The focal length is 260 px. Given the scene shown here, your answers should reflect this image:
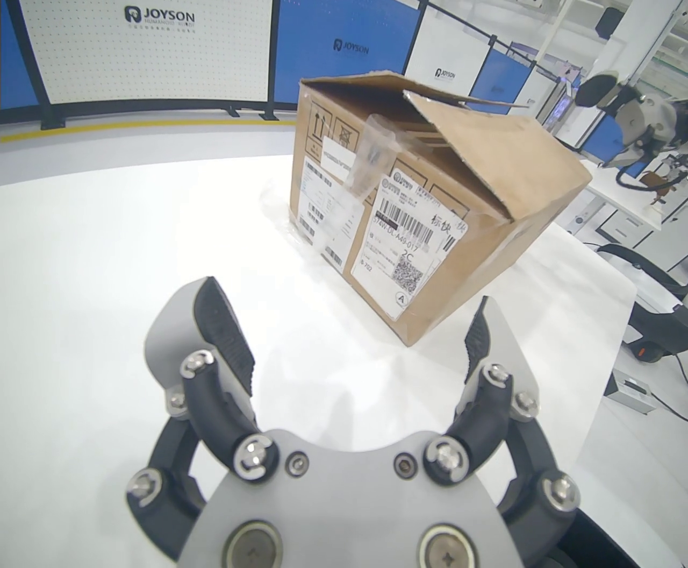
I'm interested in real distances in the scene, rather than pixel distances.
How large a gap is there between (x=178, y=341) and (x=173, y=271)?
0.745 ft

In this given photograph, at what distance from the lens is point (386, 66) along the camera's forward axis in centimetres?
242.0

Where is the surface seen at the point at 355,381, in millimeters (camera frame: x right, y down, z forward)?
(4, 89, 233)

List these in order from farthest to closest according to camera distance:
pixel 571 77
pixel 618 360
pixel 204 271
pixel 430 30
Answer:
pixel 571 77 → pixel 430 30 → pixel 618 360 → pixel 204 271

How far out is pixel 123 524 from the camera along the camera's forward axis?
0.137 meters

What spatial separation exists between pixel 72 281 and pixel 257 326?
179mm

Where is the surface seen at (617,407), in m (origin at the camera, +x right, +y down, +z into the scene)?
(1.235, 0.580, 1.083)

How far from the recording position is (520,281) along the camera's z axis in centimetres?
40.7

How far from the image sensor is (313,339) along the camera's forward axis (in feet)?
0.822

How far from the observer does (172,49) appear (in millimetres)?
1562

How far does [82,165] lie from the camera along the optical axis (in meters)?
1.272

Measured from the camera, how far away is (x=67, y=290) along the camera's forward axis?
0.716 ft

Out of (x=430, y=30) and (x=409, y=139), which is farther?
(x=430, y=30)

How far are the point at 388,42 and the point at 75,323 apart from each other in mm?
3094

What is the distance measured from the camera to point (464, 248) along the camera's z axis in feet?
0.601

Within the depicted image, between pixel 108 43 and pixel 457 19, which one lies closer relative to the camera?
pixel 108 43

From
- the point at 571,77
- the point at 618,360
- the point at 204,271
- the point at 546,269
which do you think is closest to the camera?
the point at 204,271

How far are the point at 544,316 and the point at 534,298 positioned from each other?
0.109 ft

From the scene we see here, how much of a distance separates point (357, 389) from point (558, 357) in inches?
10.76

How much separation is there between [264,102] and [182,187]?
2330mm

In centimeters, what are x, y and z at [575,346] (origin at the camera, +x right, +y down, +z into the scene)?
(30.8, 8.6, 33.9)

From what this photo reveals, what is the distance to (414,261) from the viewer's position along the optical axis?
8.65 inches

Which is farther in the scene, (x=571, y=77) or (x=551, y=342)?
(x=571, y=77)
